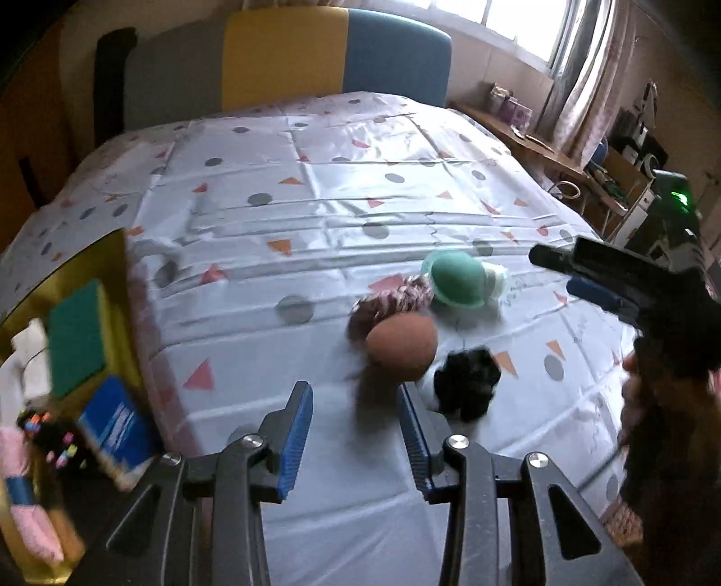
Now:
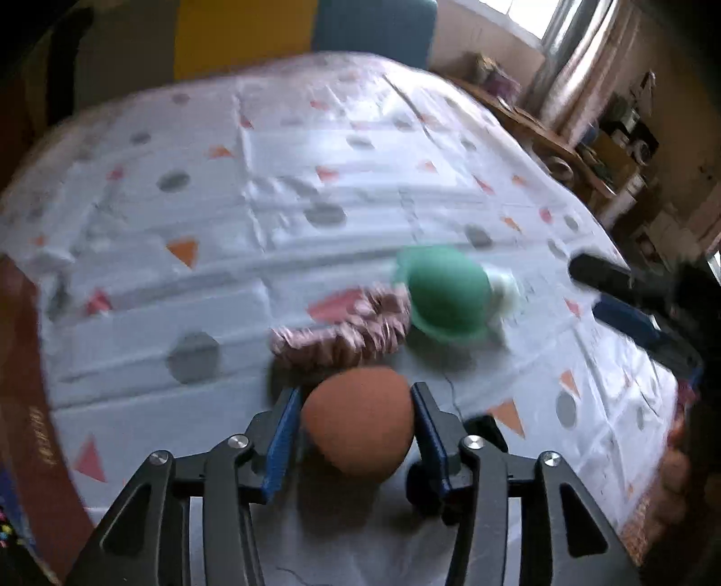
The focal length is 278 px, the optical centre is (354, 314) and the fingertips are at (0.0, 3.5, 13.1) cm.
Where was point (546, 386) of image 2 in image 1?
[535, 348]
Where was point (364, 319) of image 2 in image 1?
[406, 287]
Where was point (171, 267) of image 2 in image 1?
[272, 255]
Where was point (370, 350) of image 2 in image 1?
[411, 305]
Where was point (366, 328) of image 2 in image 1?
[407, 291]
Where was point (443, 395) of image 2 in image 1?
[456, 342]
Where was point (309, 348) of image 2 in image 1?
[374, 301]
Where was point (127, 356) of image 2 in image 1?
[245, 307]
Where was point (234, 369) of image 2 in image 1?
[322, 317]
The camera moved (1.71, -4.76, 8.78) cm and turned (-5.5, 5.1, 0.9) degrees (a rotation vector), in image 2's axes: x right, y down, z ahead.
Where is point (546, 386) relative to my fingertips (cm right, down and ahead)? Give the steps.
Same point in image 1: (535, 348)
Lens distortion: too large to triangulate
Depth by eye ≈ 17.2 cm
Right of the camera ≈ 14.9 cm
Down from the camera ≈ 5.5 cm
From the fingertips = (right, down, depth) - fingertips = (14.9, 5.5, 17.2) - (0.0, 3.5, 13.1) = (14.9, 2.0, 4.1) cm
Would the fingertips close on that exact spot? no
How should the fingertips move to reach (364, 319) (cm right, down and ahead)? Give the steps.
Same point in image 1: (406, 287)
Lens distortion: small
Without the rotation = (406, 287) rotated by (5.5, -5.1, -0.9) degrees = (381, 260)
Shift in y = 260 - 319 = -59 px
Pixels from centre = 260 - 314 = -54 px
Depth = (focal length × move down - pixels from centre × move ahead) / shift = (278 × (-4.76) - (-54) × 8.78) / (-59) = (-1323.28 - (-474.12)) / (-59) = -849.16 / (-59) = 14.4 cm
Right of the camera = (x - centre x) × depth / focal length = (364 - 354) × 14.4 / 278 = 0.5 cm
Down from the camera = (y - centre y) × depth / focal length = (319 - 314) × 14.4 / 278 = 0.3 cm
From the fingertips = (right, down, depth) - fingertips = (0.5, 0.3, 14.4) - (0.0, 3.5, 13.1) = (0.5, -3.2, 1.3) cm
Would the fingertips close on that exact spot? no
